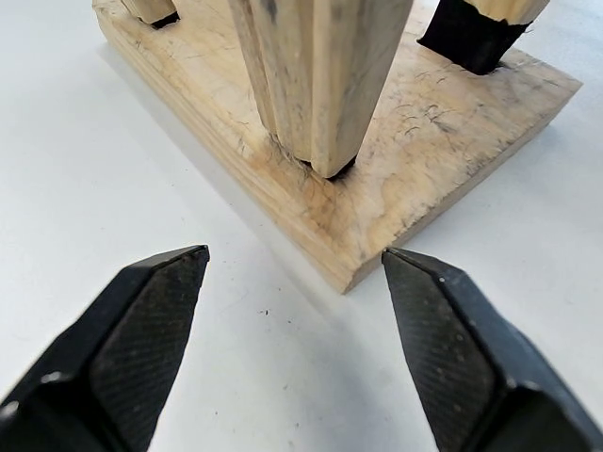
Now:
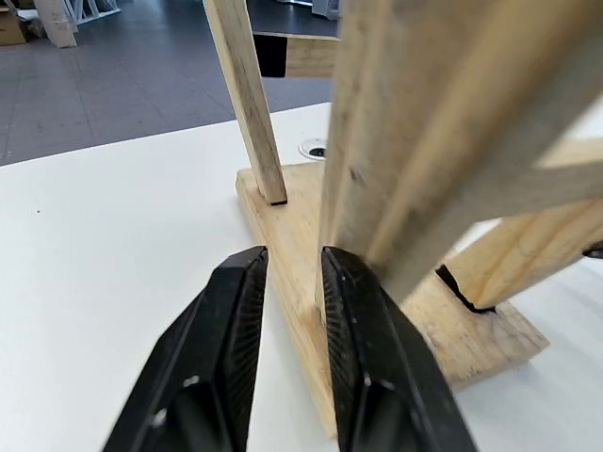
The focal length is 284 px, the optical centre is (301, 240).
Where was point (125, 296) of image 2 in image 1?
[80, 108]
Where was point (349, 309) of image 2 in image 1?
on the gripper
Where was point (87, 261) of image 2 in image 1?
[25, 87]
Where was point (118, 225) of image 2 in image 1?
[50, 46]
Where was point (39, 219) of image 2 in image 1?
out of view
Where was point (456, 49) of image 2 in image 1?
moved
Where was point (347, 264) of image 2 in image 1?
on the gripper
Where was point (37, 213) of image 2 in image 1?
out of view
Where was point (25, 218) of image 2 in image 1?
out of view
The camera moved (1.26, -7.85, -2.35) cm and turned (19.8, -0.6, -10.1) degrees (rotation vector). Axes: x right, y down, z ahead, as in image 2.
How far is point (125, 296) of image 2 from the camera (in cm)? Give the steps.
Same point in image 1: (80, 108)
Lens distortion: small
Without the rotation = (80, 108) rotated by (-19.8, 0.6, 10.1) degrees = (123, 183)
Shift in y = 183 - 296 = -113 px
Pixels from centre = 183 - 240 = -57 px
Depth = (focal length * move down - pixels from centre * move ahead) / shift = (284 * (-7.85) - (-57) * (-2.35)) / (-113) = (-2229.4 - 133.95) / (-113) = -2363.35 / (-113) = 20.9 cm
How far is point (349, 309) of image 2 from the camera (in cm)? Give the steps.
Same point in image 1: it moves with the camera, so can't triangulate
Estimated depth ≈ 6.3 cm
